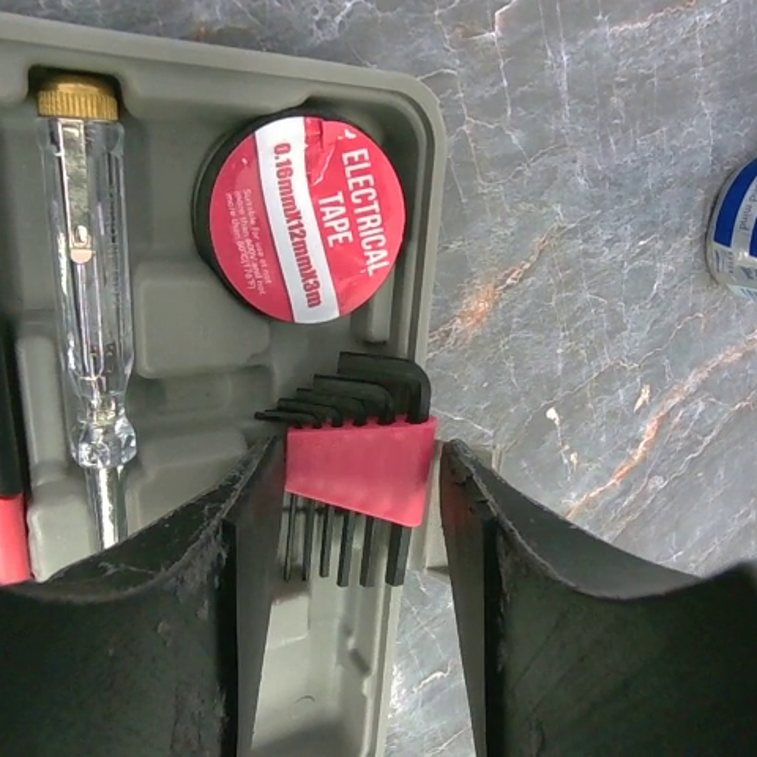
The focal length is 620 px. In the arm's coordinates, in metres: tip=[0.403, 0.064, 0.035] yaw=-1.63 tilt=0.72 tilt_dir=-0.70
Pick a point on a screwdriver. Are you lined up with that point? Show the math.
Screwdriver: at (81, 134)
Where the gripper would land if lowered vertically: (359, 453)
Offset right in the image ≈ -0.052 m
Offset up in the image ≈ 0.071 m
Image right, in the arm's axes = (cos(yaw), sin(yaw)) = (cos(-1.63), sin(-1.63)) = (-0.059, -0.998)
Image up, in the arm's axes = (-sin(yaw), cos(yaw)) = (0.998, -0.059)
Move = offset right × image right + offset up × image up = -0.052 × (-0.059, -0.998) + 0.071 × (0.998, -0.059) = (0.074, 0.048) m
Target = tip + move = (0.403, 0.064) + (0.074, 0.048) = (0.477, 0.112) m
Distance to move = √(0.074² + 0.048²) = 0.088 m
Lined up (within 0.02 m)? 0.088 ≥ 0.02, so no
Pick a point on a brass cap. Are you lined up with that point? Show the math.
Brass cap: at (71, 95)
Where the gripper would land if lowered vertically: (359, 453)
Offset right in the image ≈ -0.053 m
Offset up in the image ≈ 0.077 m
Image right, in the arm's axes = (cos(yaw), sin(yaw)) = (cos(-1.63), sin(-1.63)) = (-0.059, -0.998)
Image up, in the arm's axes = (-sin(yaw), cos(yaw)) = (0.998, -0.059)
Move = offset right × image right + offset up × image up = -0.053 × (-0.059, -0.998) + 0.077 × (0.998, -0.059) = (0.080, 0.048) m
Target = tip + move = (0.403, 0.064) + (0.080, 0.048) = (0.483, 0.112) m
Distance to move = √(0.080² + 0.048²) = 0.093 m
Lined up (within 0.02 m)? 0.093 ≥ 0.02, so no
